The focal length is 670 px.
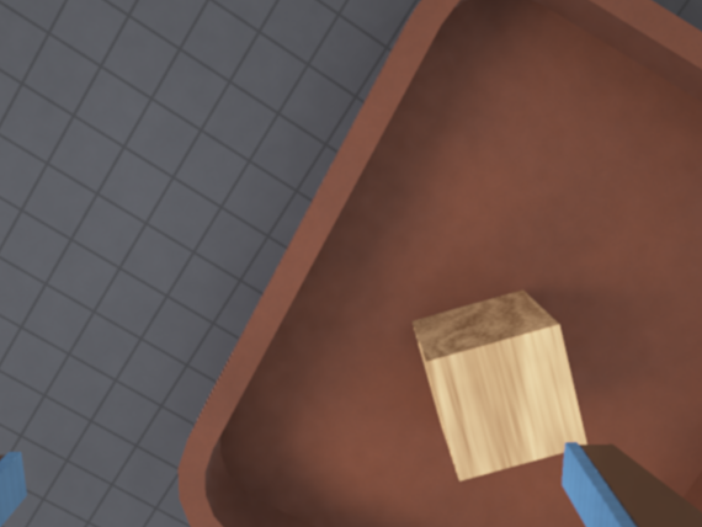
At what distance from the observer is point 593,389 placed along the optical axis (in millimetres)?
185

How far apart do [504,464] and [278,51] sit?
0.115m

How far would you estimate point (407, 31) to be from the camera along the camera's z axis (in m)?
0.145

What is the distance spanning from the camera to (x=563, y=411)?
153 millimetres

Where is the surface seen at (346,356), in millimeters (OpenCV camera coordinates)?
(-1, 25, 182)

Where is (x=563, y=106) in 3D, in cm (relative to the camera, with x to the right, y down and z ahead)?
(5.4, -4.0, 16.9)

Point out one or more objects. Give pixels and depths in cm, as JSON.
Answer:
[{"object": "block", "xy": [500, 383], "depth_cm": 15.1}, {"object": "tray", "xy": [483, 200], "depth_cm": 17.4}]

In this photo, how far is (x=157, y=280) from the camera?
0.591 feet

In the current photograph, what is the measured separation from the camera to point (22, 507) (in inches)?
7.63

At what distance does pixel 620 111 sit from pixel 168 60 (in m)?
0.115

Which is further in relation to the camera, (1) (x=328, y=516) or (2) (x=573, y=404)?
(1) (x=328, y=516)

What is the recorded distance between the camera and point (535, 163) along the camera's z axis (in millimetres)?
172

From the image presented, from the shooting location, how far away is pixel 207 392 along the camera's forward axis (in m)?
0.187

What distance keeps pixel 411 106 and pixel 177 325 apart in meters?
0.086

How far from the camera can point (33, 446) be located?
0.190 m

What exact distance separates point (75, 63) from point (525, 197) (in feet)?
0.391
